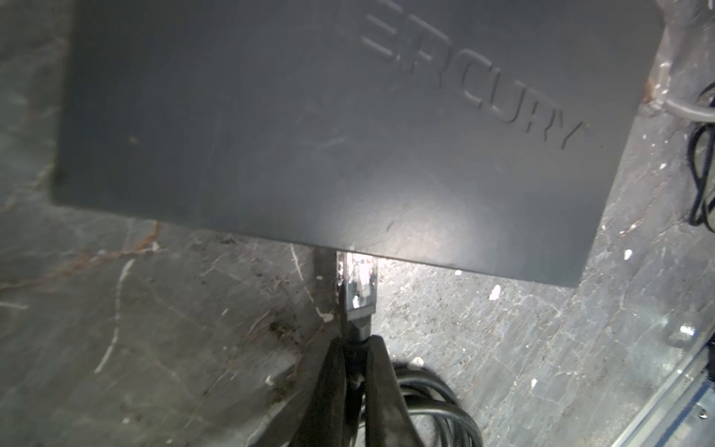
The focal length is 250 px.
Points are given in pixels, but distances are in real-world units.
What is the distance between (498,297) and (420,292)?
0.154ft

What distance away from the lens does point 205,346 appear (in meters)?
0.080

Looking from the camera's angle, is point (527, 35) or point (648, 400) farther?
point (648, 400)

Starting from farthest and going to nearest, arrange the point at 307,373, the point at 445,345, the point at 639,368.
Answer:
the point at 639,368
the point at 445,345
the point at 307,373

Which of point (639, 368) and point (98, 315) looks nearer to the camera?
point (98, 315)

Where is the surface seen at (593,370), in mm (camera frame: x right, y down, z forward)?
(159, 100, 169)

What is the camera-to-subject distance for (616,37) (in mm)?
86

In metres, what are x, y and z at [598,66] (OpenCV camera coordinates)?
(0.083, -0.046, 0.085)

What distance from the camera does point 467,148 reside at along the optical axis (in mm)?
72

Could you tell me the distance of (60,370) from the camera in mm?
68

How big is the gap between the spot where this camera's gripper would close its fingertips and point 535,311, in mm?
107

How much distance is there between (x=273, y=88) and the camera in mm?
52

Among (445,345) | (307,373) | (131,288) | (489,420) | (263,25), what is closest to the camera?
(263,25)

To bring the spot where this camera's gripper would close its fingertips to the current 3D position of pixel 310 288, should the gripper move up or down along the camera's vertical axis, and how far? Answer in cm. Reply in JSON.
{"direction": "up", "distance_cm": 2.6}

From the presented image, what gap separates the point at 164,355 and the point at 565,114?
0.147 m

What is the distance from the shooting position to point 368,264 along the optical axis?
8.0 cm

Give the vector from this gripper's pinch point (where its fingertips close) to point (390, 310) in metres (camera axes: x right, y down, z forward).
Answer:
(0.015, -0.014, 0.008)

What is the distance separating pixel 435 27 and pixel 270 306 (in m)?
0.090

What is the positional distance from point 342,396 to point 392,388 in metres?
0.016

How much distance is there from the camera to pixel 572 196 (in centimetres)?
9.2

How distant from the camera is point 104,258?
0.220 feet

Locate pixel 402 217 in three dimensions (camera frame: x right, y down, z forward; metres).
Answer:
(0.013, 0.001, 0.068)

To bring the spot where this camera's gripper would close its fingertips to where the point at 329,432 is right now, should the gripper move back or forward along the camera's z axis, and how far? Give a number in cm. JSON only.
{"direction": "back", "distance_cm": 3.4}

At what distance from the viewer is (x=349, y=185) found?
61mm

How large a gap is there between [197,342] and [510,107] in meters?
0.118
